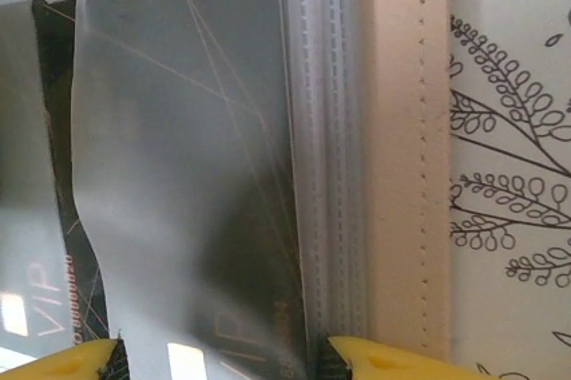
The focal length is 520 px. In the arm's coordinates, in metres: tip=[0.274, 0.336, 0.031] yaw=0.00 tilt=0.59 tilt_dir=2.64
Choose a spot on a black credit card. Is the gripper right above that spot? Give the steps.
Black credit card: pixel (182, 134)
Going straight down, the gripper lands at: (240, 345)
Gap right in the image ≈ -0.011 m
Gap up in the image ≈ 0.040 m
Image right, in the arm's axes = (cos(yaw), sin(yaw)) = (cos(0.00), sin(0.00)) = (1.000, 0.000)
Image up, in the arm's axes = (-sin(yaw), cos(yaw)) = (0.000, 1.000)
Move = gap right · image right + gap up · image up = -0.011 · (1.000, 0.000) + 0.040 · (0.000, 1.000) = (-0.011, 0.040) m
Goal = tip + move = (0.274, 0.336) + (-0.011, 0.040) = (0.263, 0.376) m
Length of the move = √((-0.011)² + 0.040²) = 0.041 m
Lined up (within 0.02 m)? 0.041 ≥ 0.02, so no
